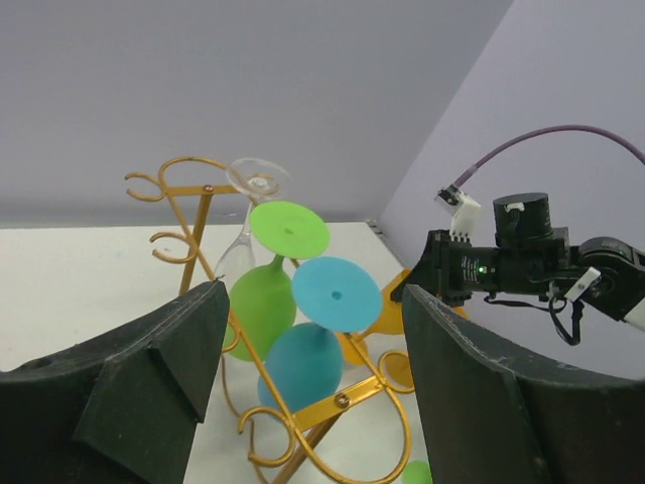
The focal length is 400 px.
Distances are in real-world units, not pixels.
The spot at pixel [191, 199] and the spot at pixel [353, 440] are 22.0 inches apart.
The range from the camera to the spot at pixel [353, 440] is 23.9 inches.
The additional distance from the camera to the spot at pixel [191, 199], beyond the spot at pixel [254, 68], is 5.4 inches.
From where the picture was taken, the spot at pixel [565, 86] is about 31.0 inches away.
